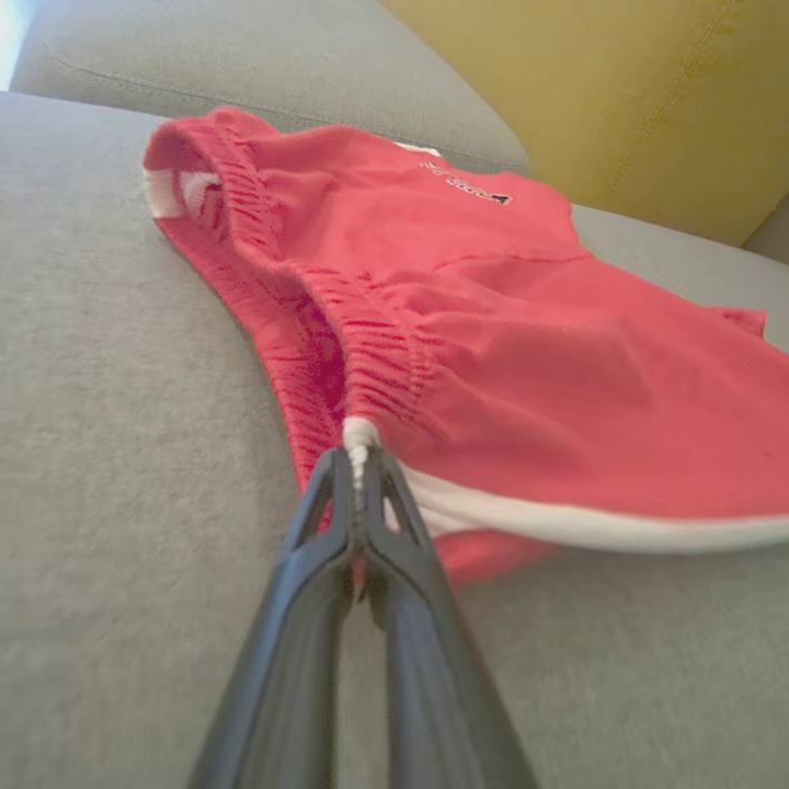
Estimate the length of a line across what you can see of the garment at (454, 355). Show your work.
True span ~ 28.0 cm
Opposite edges: (146, 170), (768, 543)
Span in pixels = sqrt((768 - 146)**2 + (543 - 170)**2) = 725 px
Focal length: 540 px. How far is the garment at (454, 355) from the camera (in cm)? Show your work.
Distance from the camera = focal length * true span / span in pixels = 540 * 28.0 / 725 = 20.9 cm
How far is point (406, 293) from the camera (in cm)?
17.4
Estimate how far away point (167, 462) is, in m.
0.15
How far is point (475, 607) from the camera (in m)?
0.15
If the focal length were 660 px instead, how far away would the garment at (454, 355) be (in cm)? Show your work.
Distance from the camera = focal length * true span / span in pixels = 660 * 28.0 / 725 = 25.5 cm
